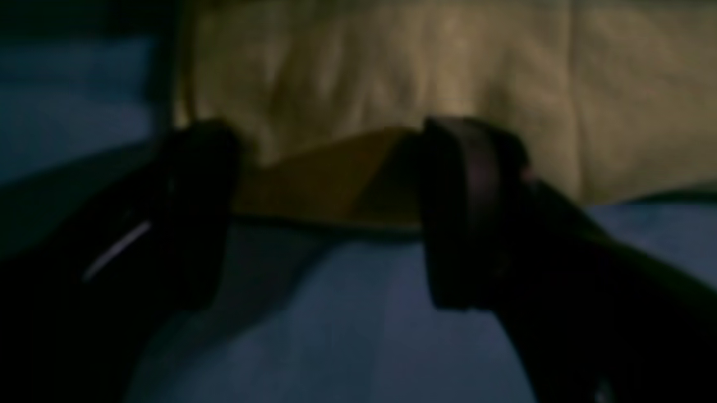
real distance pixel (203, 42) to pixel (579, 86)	9.4 centimeters.
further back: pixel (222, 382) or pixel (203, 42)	Pixel (222, 382).
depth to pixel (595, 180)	11.4 centimeters.
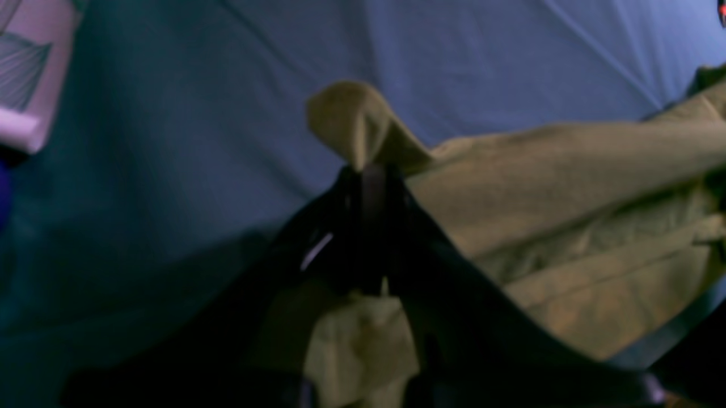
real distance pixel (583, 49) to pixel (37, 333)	37.2 centimeters.
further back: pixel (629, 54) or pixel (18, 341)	Pixel (629, 54).
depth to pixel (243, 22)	15.7 centimeters.
